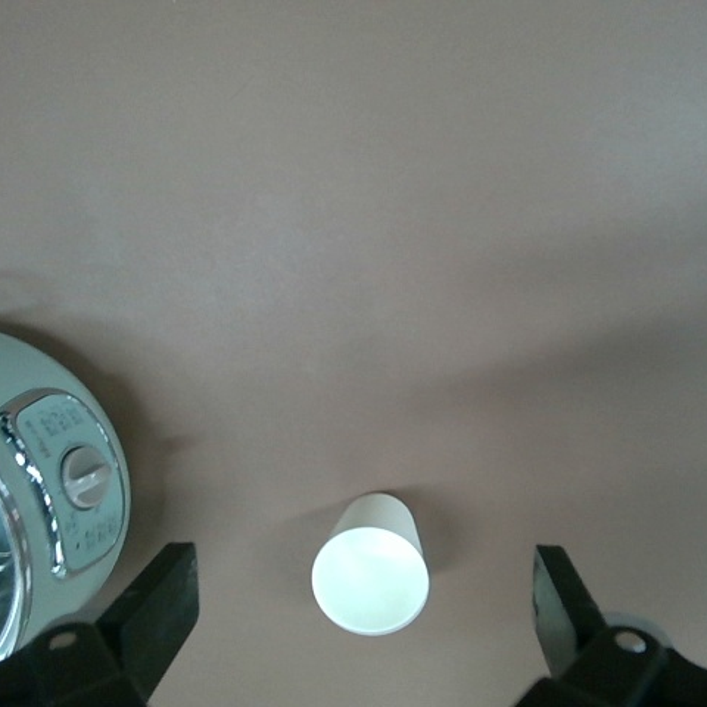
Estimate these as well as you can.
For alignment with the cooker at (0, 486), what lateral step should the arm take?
21.4 centimeters left

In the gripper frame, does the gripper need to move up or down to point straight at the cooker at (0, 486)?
down

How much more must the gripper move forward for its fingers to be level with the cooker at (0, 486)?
approx. 15.1 centimeters

